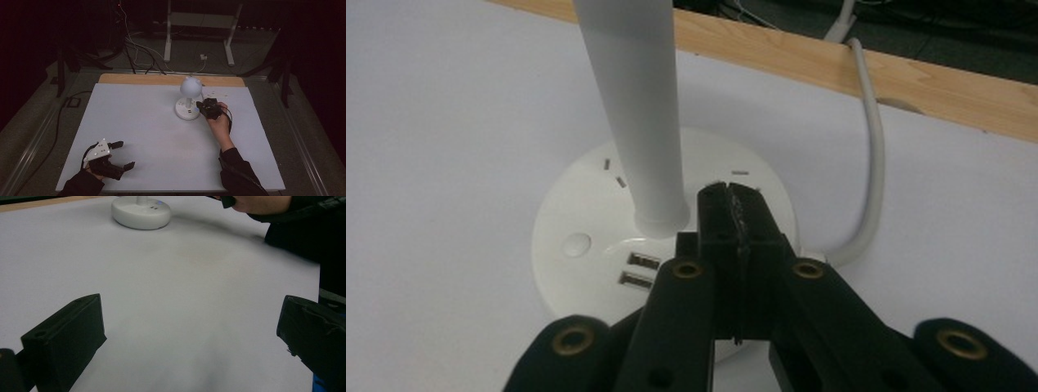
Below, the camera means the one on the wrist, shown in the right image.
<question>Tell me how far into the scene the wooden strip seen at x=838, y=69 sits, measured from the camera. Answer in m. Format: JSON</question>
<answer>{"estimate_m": 0.301}</answer>
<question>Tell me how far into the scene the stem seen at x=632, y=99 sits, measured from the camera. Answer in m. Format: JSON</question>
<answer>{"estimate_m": 0.097}</answer>
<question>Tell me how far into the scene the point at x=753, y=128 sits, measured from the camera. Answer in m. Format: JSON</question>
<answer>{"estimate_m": 0.231}</answer>
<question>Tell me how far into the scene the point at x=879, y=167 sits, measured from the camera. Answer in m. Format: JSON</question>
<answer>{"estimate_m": 0.201}</answer>
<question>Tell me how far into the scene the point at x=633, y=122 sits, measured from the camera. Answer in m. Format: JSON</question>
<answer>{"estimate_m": 0.104}</answer>
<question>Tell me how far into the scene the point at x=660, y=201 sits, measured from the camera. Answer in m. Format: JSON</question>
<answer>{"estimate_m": 0.134}</answer>
